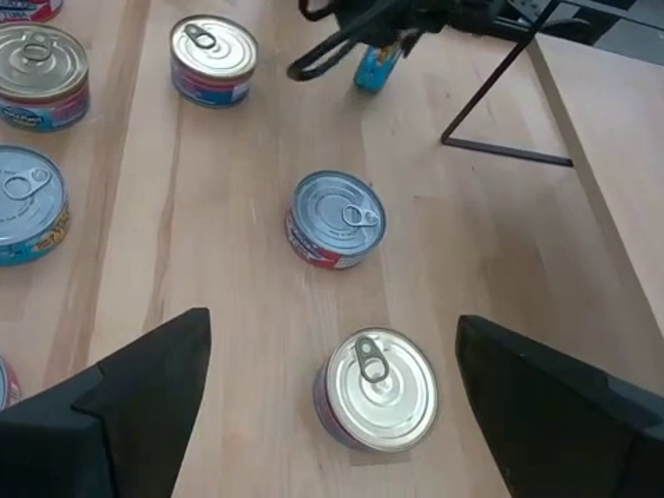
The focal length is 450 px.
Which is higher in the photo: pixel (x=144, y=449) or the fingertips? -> The fingertips.
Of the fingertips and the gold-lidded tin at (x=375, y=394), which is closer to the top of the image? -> The fingertips.
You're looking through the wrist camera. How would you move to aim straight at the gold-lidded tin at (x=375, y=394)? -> 4.4cm right; 14.6cm down.
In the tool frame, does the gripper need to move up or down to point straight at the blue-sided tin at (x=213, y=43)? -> Up.
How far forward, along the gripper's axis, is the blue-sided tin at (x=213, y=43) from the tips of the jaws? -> 37.0cm.
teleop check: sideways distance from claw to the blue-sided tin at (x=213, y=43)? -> 9.1cm left.
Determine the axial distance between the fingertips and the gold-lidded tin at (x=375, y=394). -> 15.8cm.
